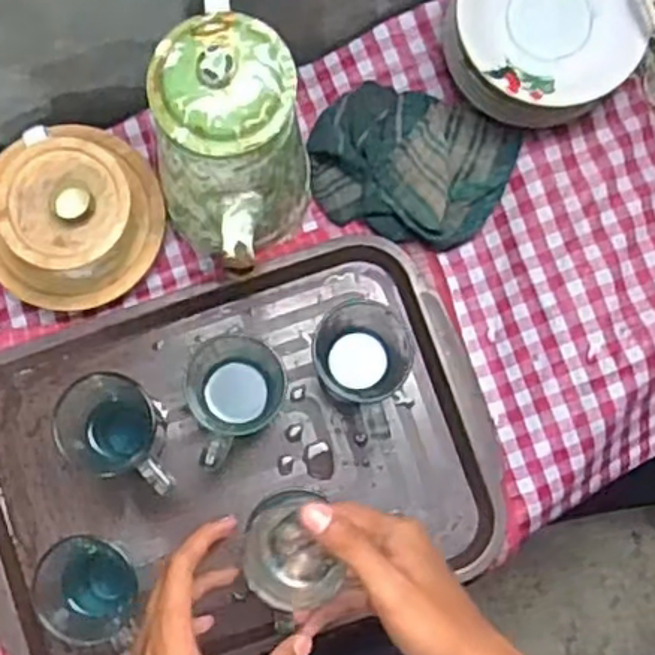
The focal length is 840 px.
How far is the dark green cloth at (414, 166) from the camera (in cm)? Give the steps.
Edges: (308, 134), (505, 192)
Real span ~ 17.7 cm
Span in the image = sqrt((505 - 308)**2 + (192 - 134)**2) = 205 px
Depth = focal length * real span / span in the image = 840 * 17.7 / 205 = 72.5 cm
